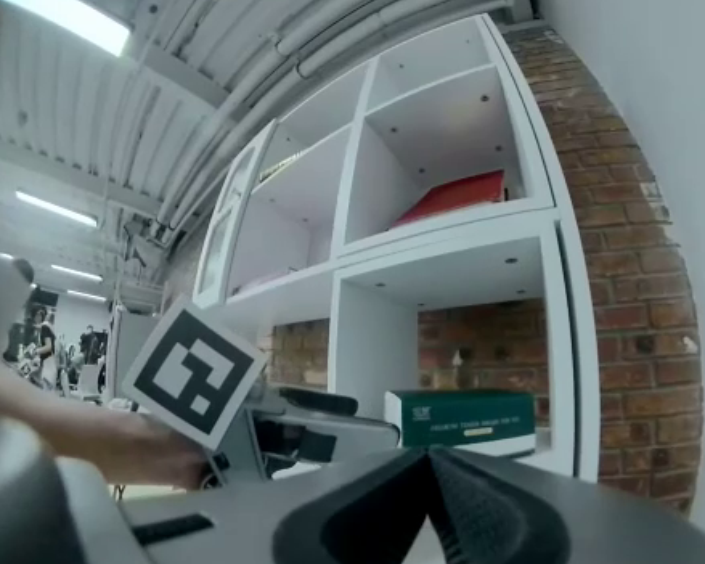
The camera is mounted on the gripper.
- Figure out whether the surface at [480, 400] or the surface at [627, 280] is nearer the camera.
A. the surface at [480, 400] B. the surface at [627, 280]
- A.
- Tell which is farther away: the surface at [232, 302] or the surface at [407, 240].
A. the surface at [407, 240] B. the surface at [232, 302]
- B.
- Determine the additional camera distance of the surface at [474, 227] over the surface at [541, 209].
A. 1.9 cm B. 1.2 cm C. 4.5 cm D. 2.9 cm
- C.
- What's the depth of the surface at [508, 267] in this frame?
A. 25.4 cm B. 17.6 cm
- A.
